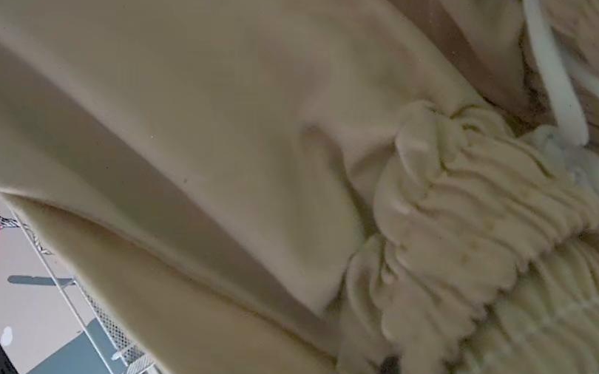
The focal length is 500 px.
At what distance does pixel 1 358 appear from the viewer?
0.463 meters

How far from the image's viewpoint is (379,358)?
107mm

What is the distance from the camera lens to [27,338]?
88.3 cm

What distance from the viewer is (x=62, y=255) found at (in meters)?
0.147
